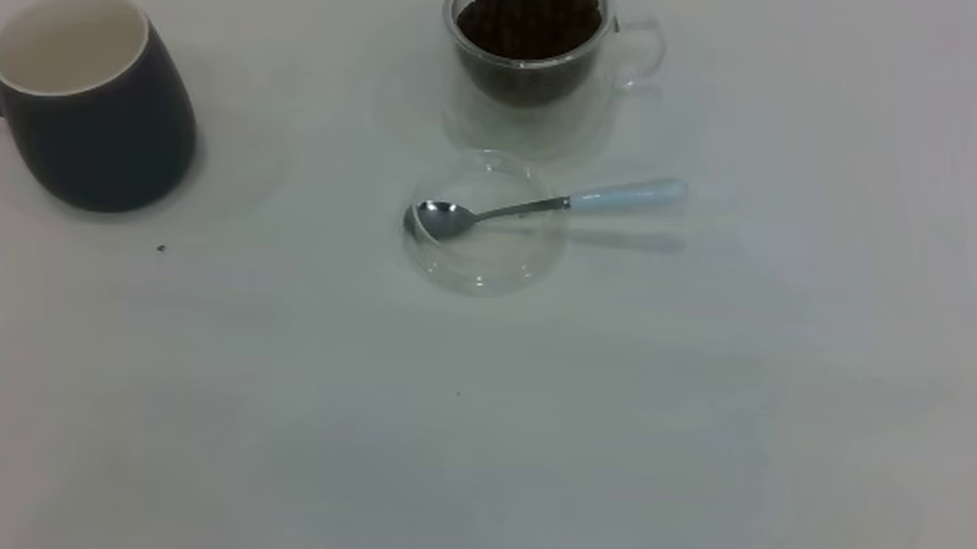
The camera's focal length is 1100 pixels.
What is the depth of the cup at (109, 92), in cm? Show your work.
Real size ~ 8.9 cm
Edge pixels: (15, 139), (172, 61)
Apparent size = sqrt((172 - 15)**2 + (139 - 61)**2) = 175 px
Depth = focal length * real size / apparent size = 1100 * 8.9 / 175 = 55.9 cm
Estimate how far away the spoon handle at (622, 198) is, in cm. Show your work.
Real size ~ 6.5 cm
Edge pixels: (569, 206), (687, 189)
Apparent size = sqrt((687 - 569)**2 + (206 - 189)**2) = 119 px
Depth = focal length * real size / apparent size = 1100 * 6.5 / 119 = 60.1 cm
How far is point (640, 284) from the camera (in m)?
0.571
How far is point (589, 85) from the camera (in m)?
0.610
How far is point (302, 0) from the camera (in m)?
0.698
